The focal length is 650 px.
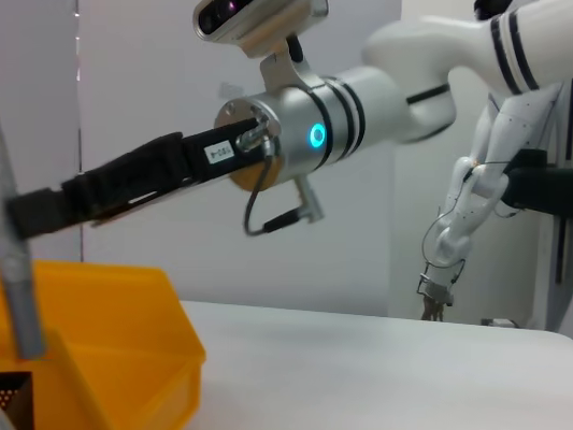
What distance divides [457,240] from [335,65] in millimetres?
1203

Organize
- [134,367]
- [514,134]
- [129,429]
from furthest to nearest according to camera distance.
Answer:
[514,134] → [134,367] → [129,429]

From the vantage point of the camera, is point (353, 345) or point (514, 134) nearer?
point (353, 345)

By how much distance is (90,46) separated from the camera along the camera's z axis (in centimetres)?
83.2

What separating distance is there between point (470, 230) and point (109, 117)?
4.240 ft

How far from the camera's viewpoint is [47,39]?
30.29 inches

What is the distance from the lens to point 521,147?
1.873m

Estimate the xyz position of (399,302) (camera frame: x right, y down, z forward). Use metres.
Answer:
(0.445, 0.346, 2.604)

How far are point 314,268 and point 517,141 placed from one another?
3.887 ft

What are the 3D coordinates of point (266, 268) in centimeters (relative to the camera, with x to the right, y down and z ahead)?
(-2.6, 6.8, 83.7)

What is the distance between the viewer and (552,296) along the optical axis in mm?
1981

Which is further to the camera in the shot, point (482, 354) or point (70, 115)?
point (70, 115)

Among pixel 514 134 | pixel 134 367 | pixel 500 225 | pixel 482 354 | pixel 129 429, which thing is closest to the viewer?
pixel 129 429

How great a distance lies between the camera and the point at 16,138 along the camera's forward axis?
0.718 metres

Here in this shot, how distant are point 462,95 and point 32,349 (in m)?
2.327

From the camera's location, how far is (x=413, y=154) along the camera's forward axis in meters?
2.515

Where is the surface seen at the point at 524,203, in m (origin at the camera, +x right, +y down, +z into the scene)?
(0.688, -0.033, 1.923)

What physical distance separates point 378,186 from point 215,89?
23.6 cm

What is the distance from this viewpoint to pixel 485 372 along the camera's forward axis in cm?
61.3

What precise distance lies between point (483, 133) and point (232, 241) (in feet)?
4.608

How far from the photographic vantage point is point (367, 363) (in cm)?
62.5

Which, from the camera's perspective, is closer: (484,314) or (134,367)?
(134,367)

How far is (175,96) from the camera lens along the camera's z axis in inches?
32.49
